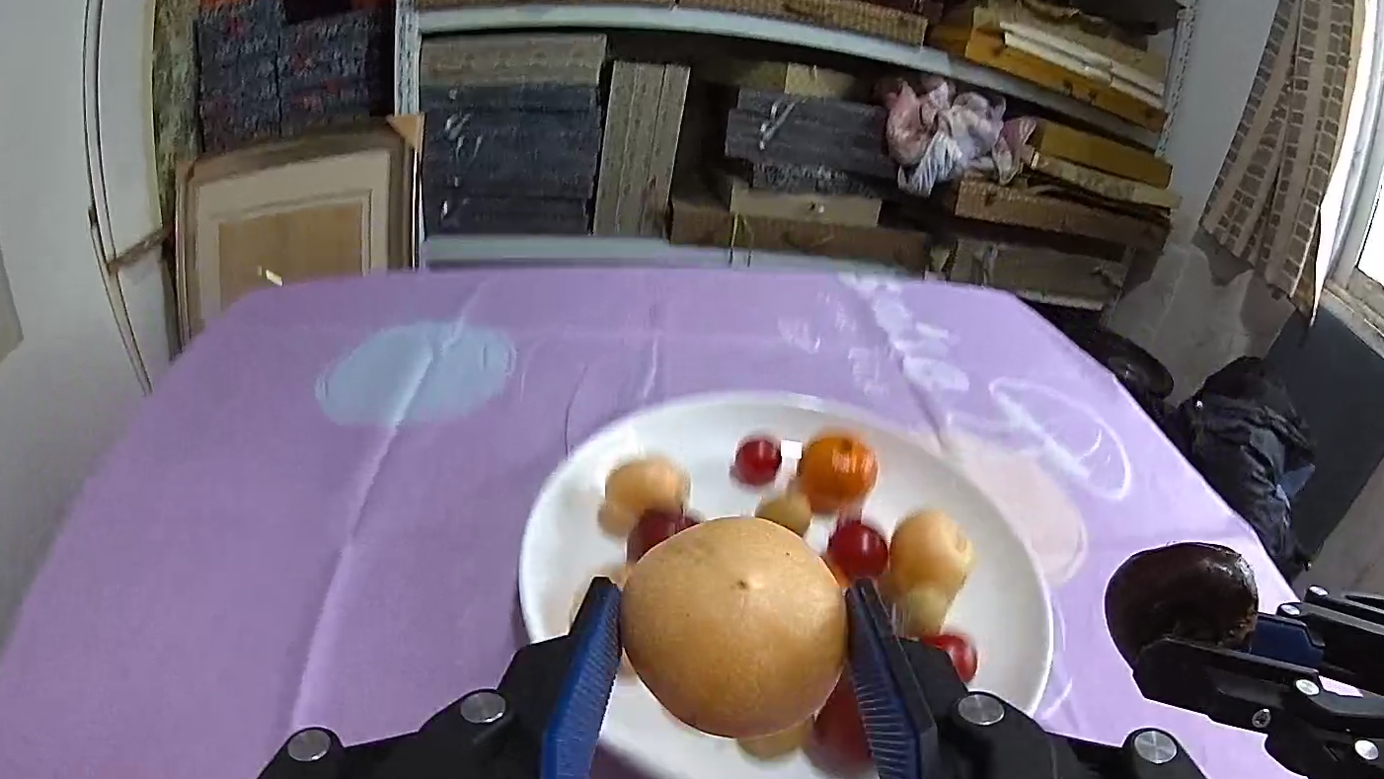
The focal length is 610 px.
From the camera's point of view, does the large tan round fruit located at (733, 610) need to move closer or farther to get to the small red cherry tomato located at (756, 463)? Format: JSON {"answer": "farther"}
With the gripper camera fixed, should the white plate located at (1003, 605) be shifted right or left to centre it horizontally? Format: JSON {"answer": "left"}
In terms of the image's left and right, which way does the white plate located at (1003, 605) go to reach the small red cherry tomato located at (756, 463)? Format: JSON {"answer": "left"}
